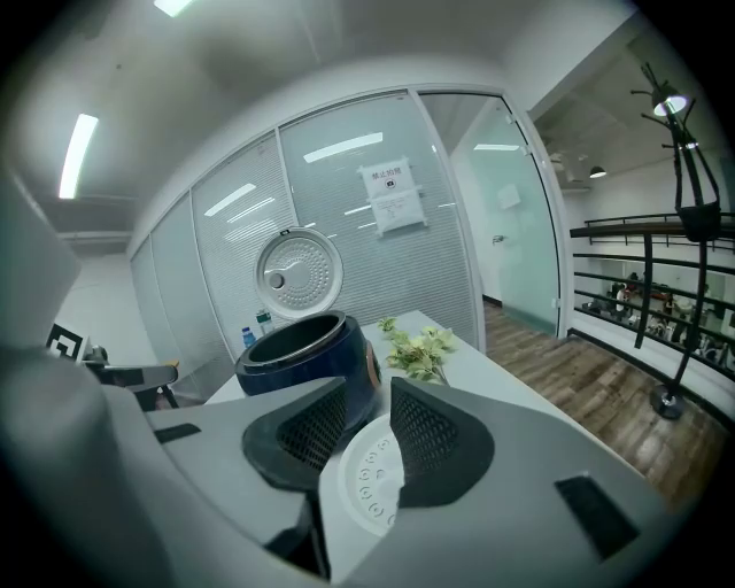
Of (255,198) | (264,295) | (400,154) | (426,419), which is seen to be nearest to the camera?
(426,419)

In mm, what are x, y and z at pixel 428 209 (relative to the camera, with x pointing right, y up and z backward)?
(415, 555, -1055)

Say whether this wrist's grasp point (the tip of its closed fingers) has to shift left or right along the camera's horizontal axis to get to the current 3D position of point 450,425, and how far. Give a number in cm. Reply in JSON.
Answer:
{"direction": "right", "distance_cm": 4.2}

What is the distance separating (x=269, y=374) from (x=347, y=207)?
3.657 feet

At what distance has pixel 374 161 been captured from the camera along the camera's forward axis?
1016 mm

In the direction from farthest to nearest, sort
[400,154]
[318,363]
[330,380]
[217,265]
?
[217,265], [400,154], [318,363], [330,380]

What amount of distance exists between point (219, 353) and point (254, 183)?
1.649 m

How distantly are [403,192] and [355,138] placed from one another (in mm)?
548

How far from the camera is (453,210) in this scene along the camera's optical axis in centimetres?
104.3

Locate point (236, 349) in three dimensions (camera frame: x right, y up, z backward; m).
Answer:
(-1.250, -0.545, -1.387)

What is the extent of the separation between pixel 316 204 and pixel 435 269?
0.935 meters

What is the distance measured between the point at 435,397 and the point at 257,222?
1.509 m

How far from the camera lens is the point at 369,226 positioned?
3.634 ft

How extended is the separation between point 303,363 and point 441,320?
1.150m

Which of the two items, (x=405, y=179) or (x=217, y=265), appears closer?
(x=405, y=179)

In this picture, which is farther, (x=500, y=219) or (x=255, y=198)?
(x=500, y=219)

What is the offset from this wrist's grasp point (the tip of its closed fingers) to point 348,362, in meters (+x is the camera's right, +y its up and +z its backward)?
(-0.023, -0.063, -0.170)

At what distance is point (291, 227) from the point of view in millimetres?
455

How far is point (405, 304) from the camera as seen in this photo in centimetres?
118.6

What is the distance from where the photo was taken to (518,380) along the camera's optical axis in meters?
0.282

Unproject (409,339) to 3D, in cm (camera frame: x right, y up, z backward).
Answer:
(12.9, -14.0, -50.3)

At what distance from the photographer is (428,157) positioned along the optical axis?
0.978 meters

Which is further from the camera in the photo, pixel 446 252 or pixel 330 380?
pixel 446 252

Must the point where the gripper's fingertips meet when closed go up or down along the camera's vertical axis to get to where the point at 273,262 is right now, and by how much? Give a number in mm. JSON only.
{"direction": "up", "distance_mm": 143}

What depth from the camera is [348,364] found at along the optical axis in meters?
0.275

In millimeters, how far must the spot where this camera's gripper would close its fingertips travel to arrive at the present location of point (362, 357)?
207

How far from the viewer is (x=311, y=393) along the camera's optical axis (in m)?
0.080
